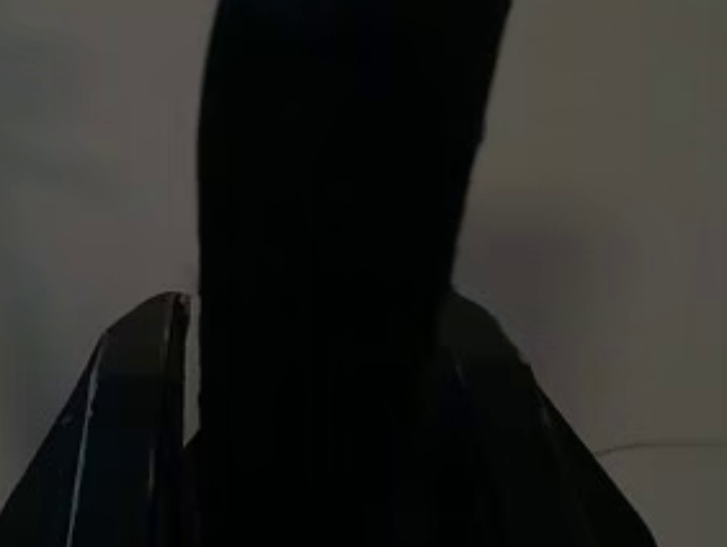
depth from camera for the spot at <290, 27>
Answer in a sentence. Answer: Along the camera's viewing axis, the spot at <290, 27> is 5.9 centimeters out.
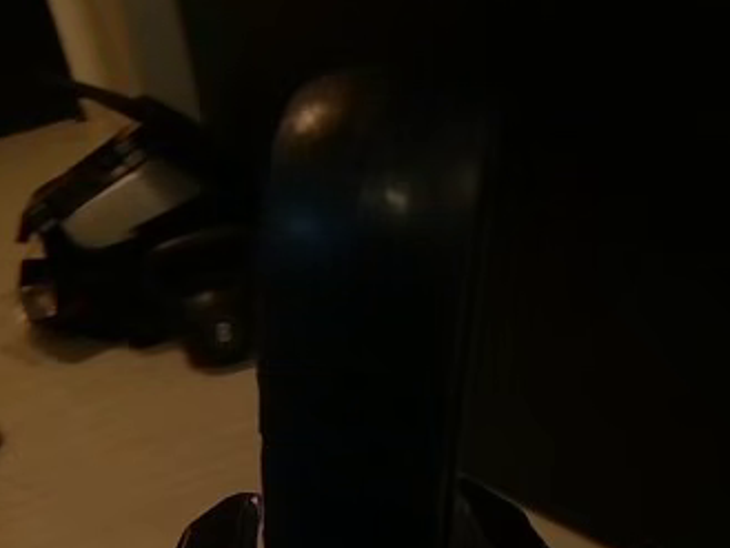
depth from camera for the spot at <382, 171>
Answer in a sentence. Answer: Along the camera's viewing axis, the spot at <382, 171> is 6.6 centimeters out.
